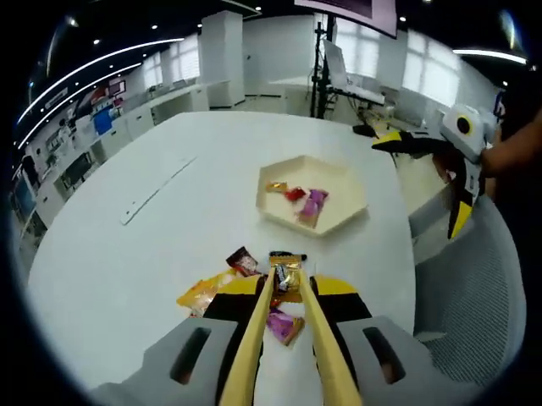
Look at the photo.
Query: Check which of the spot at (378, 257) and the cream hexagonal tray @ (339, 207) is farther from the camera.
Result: the cream hexagonal tray @ (339, 207)
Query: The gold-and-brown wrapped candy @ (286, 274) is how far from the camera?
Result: 0.132 metres
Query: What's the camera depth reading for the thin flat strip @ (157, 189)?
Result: 0.373 metres
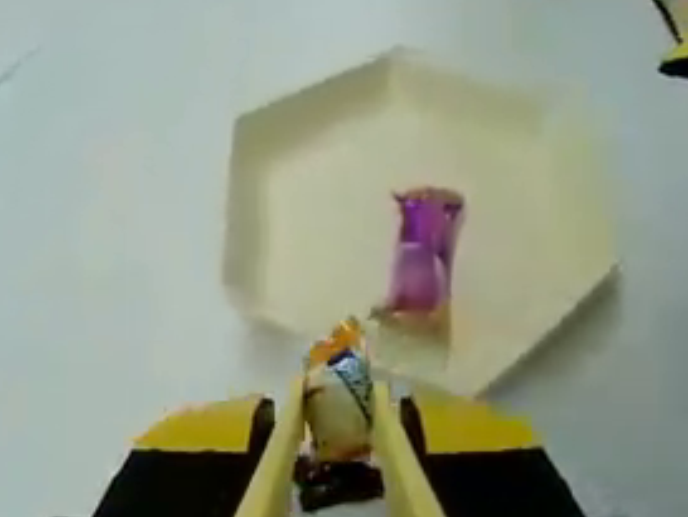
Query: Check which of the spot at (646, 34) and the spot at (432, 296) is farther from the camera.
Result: the spot at (646, 34)
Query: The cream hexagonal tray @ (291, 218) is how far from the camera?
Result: 0.288 metres
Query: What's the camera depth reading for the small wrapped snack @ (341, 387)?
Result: 0.136 metres
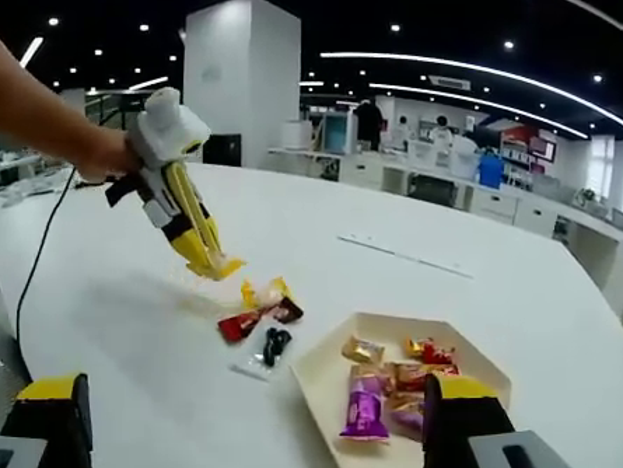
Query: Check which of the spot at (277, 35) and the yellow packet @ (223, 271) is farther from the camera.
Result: the spot at (277, 35)
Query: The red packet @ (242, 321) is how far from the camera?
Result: 0.309 metres
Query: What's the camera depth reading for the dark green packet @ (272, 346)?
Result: 0.279 metres
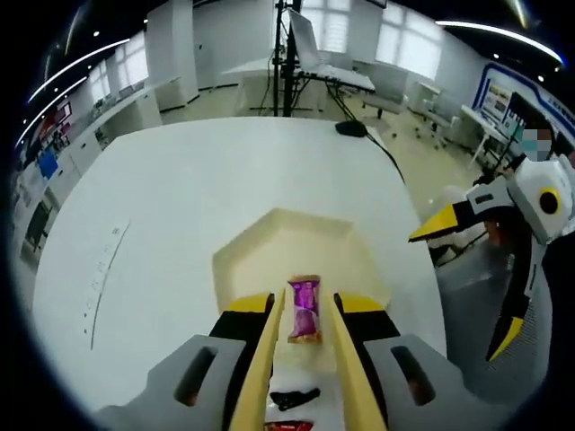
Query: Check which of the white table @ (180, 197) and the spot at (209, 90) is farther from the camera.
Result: the spot at (209, 90)
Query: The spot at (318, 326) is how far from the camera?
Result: 0.191 metres
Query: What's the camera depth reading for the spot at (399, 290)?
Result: 0.230 metres
